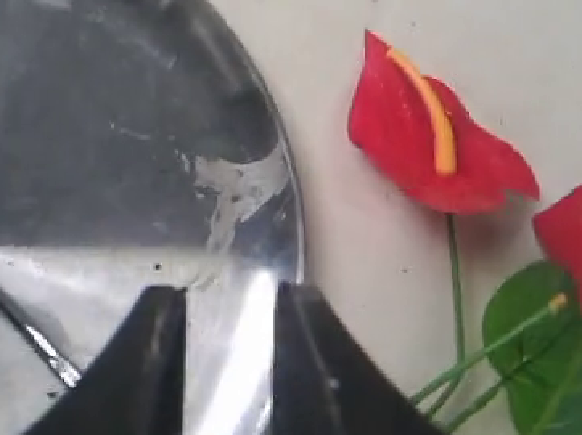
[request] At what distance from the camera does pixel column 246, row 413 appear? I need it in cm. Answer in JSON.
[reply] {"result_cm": 31.4}
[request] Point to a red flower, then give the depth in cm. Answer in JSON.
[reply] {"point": [441, 122], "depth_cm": 33.8}
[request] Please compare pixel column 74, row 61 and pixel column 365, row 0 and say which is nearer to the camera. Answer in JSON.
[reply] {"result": "pixel column 74, row 61"}
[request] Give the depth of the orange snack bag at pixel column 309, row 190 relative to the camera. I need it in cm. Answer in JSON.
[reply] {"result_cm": null}
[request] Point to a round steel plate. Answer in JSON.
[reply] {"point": [81, 20]}
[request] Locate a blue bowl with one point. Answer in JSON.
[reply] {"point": null}
